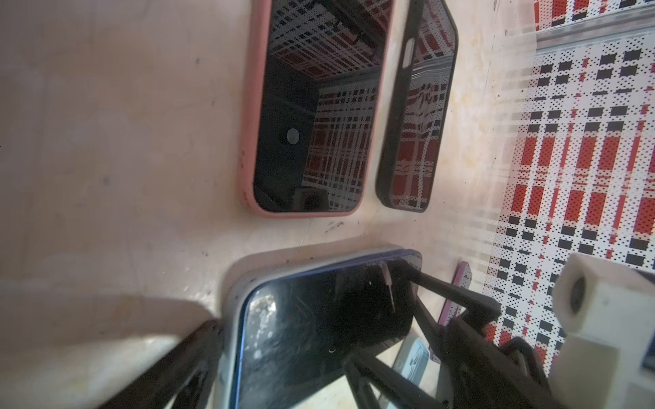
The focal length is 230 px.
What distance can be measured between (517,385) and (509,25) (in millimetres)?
459

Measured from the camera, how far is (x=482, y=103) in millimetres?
310

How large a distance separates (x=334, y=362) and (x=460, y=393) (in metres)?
0.08

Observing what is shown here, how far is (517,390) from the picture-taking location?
61mm

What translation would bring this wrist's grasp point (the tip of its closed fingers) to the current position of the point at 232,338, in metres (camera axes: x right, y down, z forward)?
(-0.040, 0.001, 0.000)

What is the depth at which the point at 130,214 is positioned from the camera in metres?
0.07

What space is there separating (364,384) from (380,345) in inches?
2.42

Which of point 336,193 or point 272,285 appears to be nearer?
point 272,285

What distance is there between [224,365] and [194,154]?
0.08m

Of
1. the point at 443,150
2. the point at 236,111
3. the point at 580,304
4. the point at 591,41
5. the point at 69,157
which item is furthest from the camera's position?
the point at 591,41

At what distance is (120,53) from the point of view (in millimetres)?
64

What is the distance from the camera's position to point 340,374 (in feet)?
0.48

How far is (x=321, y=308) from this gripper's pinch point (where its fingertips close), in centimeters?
3.0

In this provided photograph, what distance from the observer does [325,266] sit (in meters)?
0.13

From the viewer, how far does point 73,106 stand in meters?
0.06

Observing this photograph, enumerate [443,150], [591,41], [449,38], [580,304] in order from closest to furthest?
[580,304] < [449,38] < [443,150] < [591,41]

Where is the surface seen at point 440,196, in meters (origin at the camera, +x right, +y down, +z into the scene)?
(0.120, -0.006, 0.257)

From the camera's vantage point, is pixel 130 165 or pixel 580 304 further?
pixel 580 304

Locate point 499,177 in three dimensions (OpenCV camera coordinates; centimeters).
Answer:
(34.4, -4.8, 47.6)

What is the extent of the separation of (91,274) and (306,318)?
8.4cm

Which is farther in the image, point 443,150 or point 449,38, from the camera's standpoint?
point 443,150

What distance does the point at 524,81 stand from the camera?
50.7cm

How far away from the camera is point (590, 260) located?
0.12m

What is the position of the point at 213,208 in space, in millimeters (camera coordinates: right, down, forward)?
(-46, 2, 88)

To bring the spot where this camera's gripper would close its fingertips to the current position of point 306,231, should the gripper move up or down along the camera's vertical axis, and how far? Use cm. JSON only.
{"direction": "up", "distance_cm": 3.6}

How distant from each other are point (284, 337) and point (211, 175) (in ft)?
0.25

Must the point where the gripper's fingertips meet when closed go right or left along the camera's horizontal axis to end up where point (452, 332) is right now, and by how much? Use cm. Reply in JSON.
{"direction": "right", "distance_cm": 4.8}
